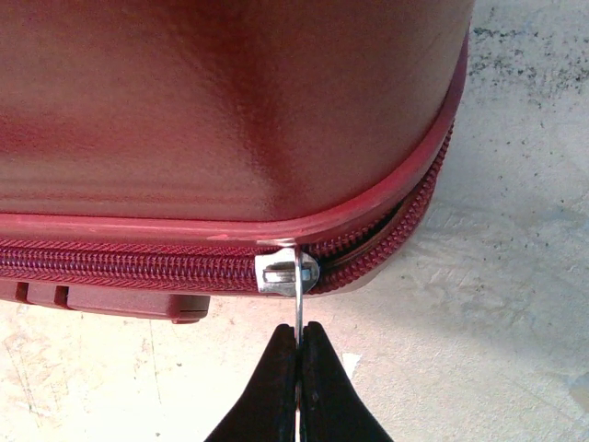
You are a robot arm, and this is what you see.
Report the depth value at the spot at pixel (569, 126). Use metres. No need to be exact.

0.20 metres

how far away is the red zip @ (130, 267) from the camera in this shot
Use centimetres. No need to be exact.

10 centimetres

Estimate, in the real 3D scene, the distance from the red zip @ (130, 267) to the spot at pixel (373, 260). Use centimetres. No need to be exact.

7 centimetres

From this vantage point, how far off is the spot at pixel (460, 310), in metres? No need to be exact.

0.19 metres

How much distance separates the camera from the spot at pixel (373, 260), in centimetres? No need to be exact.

10 centimetres

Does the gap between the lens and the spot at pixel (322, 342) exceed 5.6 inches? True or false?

False

